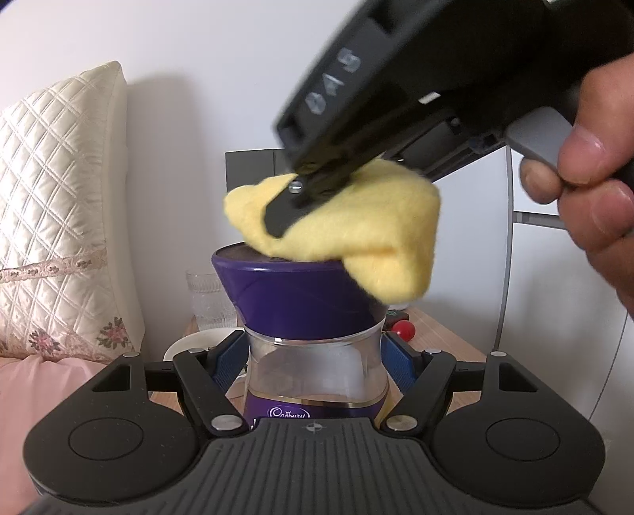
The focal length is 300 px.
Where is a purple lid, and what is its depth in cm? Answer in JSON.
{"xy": [317, 301], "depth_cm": 10.9}
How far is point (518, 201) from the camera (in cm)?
57.6
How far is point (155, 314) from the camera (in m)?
0.51
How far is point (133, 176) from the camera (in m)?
0.46
